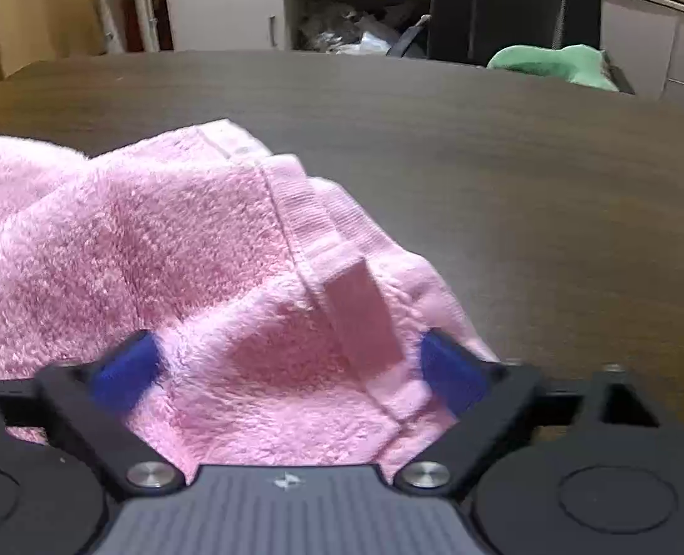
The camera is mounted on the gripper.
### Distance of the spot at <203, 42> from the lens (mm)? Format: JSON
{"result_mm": 1351}

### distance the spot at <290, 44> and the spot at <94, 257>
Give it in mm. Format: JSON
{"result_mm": 1420}

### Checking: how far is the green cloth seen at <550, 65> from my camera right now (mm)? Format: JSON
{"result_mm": 899}

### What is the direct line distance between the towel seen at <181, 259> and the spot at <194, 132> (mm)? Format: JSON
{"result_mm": 105}

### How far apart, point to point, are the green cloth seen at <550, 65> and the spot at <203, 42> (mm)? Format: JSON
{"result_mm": 1081}

